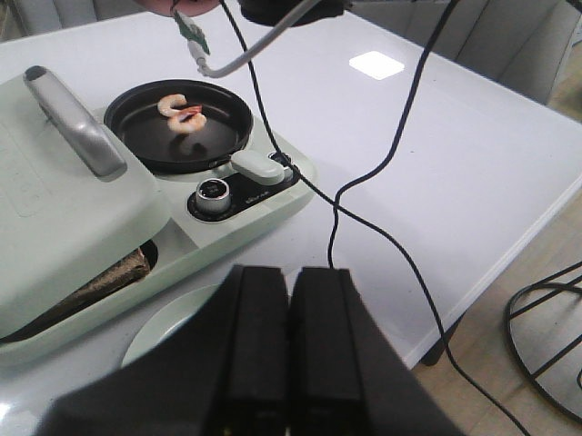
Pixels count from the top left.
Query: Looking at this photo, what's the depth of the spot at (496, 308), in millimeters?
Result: 1456 mm.
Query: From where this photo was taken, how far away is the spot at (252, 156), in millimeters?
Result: 450 mm.
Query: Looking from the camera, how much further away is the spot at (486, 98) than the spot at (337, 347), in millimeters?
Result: 718 mm.
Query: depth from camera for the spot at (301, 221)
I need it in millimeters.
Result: 528 mm.
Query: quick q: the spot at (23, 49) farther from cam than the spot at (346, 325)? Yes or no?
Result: Yes.
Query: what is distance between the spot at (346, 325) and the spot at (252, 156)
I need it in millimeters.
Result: 373 mm.
